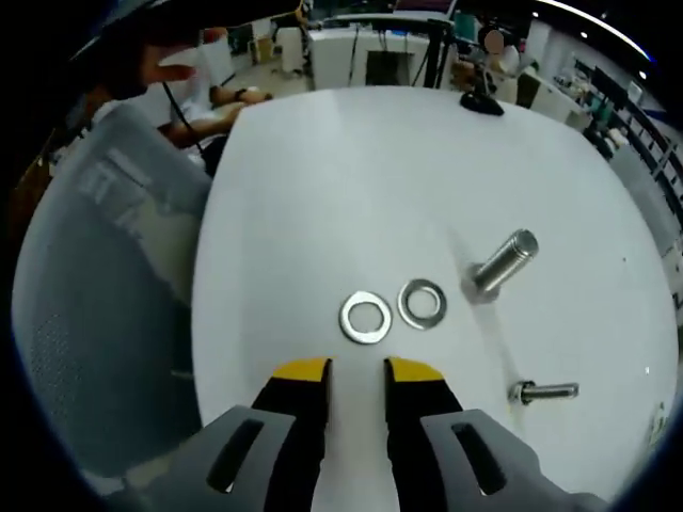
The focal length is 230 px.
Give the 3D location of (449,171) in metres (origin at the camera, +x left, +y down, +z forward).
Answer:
(-0.108, -0.098, 0.215)

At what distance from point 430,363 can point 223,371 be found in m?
0.140

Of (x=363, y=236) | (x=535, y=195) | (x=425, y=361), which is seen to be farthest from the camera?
(x=535, y=195)

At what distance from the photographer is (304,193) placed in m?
0.200

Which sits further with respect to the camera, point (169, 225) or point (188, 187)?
point (188, 187)

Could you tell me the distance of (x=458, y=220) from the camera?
0.598ft

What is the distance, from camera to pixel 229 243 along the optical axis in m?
0.176

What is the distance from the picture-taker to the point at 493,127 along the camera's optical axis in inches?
11.23

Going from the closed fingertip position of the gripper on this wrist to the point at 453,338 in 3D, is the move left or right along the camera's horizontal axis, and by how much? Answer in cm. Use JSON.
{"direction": "right", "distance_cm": 6.5}

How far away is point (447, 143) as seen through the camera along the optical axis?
244 millimetres

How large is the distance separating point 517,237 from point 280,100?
421 mm

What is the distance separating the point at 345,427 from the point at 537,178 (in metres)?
0.362

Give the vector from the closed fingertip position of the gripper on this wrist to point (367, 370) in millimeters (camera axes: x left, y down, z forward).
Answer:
(-7, 6, 3)

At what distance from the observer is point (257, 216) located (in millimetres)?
189

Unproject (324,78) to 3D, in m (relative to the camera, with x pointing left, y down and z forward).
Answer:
(0.218, -1.608, 1.507)

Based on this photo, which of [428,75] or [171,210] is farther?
[428,75]

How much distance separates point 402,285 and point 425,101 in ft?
1.164

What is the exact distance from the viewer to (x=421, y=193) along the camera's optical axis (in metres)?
0.197

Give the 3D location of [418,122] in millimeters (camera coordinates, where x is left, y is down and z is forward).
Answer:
(-99, -199, 270)

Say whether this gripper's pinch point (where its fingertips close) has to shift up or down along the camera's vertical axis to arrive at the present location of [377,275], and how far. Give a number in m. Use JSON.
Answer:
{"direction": "up", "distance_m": 0.052}

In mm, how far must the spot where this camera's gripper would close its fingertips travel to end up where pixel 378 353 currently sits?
16

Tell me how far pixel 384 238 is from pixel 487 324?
10.3 centimetres

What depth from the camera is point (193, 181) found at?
0.653 ft

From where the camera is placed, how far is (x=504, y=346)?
0.129 metres

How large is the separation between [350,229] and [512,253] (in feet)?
0.392

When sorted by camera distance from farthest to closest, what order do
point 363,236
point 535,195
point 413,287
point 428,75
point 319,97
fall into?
point 428,75 → point 319,97 → point 535,195 → point 363,236 → point 413,287

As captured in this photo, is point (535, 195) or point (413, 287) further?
point (535, 195)
